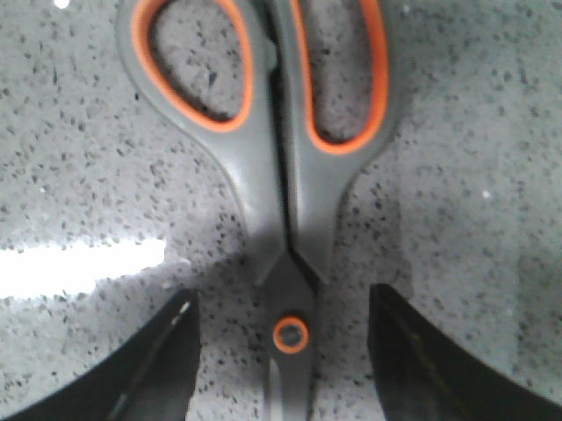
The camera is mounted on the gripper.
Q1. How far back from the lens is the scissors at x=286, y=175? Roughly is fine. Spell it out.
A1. five inches

